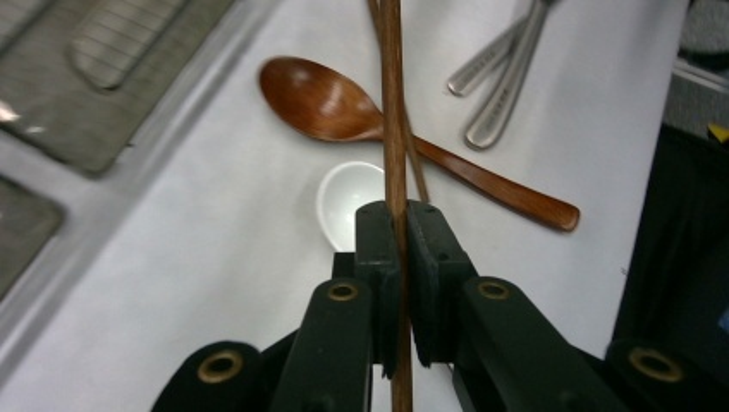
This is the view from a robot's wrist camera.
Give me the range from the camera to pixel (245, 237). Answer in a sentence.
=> Relative to the camera, pixel (245, 237) sits at a depth of 185mm.
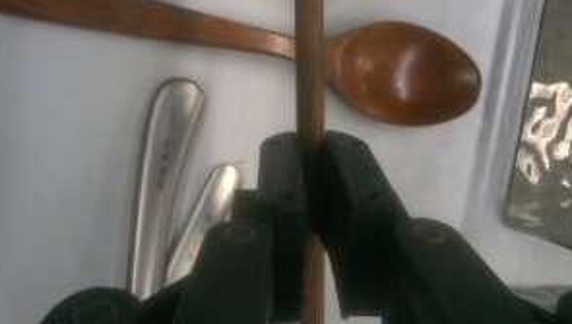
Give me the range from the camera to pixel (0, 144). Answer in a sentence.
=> Relative to the camera, pixel (0, 144) sits at a depth of 131mm.
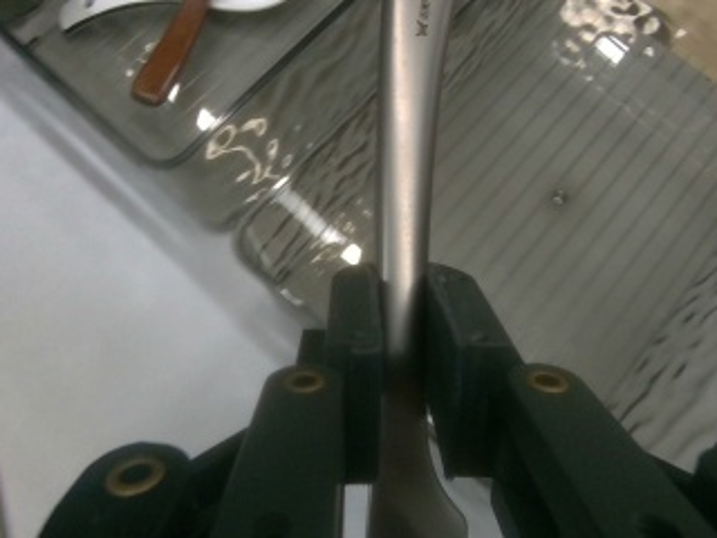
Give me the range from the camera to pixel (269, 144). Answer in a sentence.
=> Relative to the camera, pixel (269, 144) sits at a depth of 201mm.
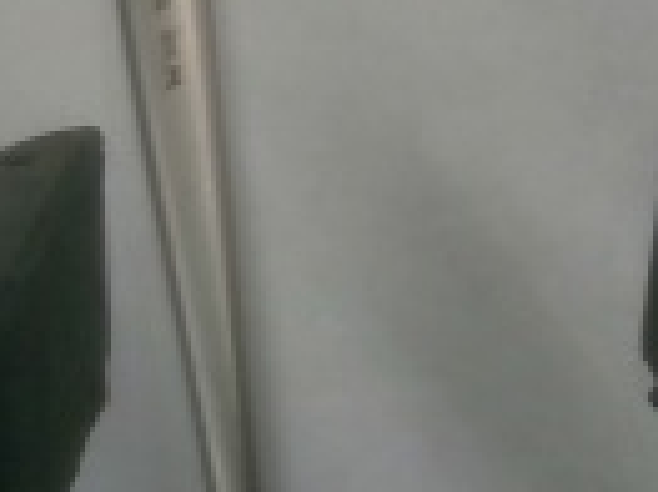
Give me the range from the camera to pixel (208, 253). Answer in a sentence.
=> Relative to the camera, pixel (208, 253) sits at a depth of 154mm.
